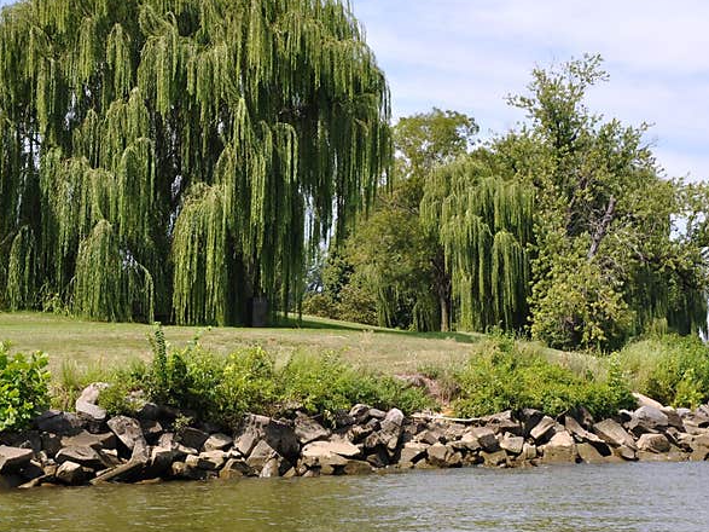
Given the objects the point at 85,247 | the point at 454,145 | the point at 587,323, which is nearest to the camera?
the point at 85,247

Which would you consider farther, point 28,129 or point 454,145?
point 454,145

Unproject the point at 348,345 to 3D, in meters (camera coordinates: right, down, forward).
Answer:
(-0.15, 1.96, 28.03)

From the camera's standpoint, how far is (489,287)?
4284 centimetres

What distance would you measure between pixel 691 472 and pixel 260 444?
26.2 feet

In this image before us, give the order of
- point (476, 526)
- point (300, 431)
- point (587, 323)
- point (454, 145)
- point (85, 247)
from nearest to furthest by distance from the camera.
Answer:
1. point (476, 526)
2. point (300, 431)
3. point (85, 247)
4. point (587, 323)
5. point (454, 145)

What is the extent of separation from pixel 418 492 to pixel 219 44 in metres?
18.4

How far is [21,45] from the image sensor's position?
33.1m

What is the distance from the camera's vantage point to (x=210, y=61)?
3173 centimetres

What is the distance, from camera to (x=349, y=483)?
1876 cm

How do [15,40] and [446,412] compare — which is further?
[15,40]

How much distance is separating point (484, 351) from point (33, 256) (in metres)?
14.1

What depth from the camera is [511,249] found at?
138ft

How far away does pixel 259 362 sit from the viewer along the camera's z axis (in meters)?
22.0

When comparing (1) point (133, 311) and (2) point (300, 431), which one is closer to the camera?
(2) point (300, 431)

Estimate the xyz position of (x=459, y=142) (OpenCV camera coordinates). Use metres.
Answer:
(4.94, -5.82, 52.77)

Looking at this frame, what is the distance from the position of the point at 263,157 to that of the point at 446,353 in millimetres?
7893

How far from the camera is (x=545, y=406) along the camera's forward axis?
23.7m

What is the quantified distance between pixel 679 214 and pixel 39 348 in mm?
28479

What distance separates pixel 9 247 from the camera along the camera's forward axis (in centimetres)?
3297

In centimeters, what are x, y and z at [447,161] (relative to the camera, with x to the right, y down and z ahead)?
(419, -470, 5056)

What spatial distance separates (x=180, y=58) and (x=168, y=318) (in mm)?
7391

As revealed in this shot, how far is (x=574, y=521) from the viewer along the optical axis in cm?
1437
